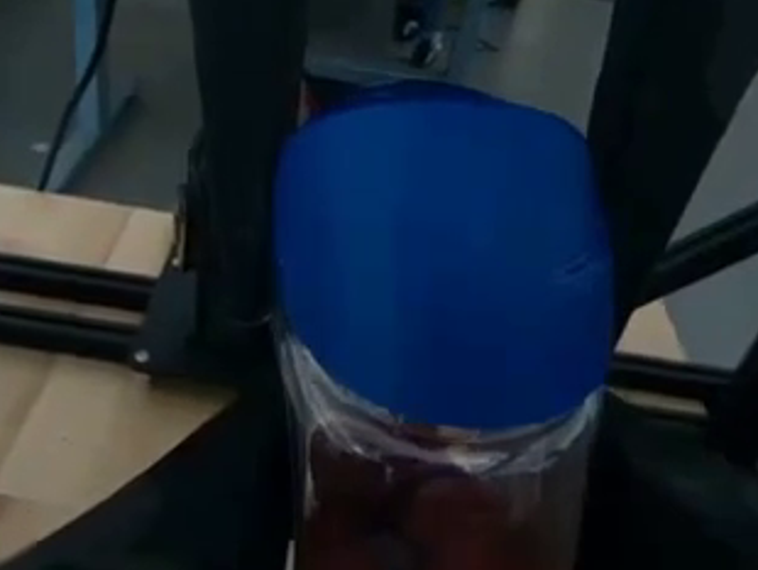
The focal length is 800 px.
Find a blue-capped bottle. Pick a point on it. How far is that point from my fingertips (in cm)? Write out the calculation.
Where the fingertips would meet: at (428, 422), depth ≈ 11.0 cm
Blue-capped bottle: at (438, 223), depth ≈ 8.1 cm
Forward = object depth − fingertip depth = 8.1 − 11.0 = -2.9 cm
Right of the fingertips ≈ -0.2 cm
Down from the fingertips ≈ -2.5 cm
Straight-line distance = √(forward² + right² + down²) = √((-2.9)² + (-0.2)² + (-2.5)²) = 3.8 cm
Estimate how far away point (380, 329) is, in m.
0.080
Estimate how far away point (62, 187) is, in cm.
220.8
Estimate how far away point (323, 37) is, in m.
2.469
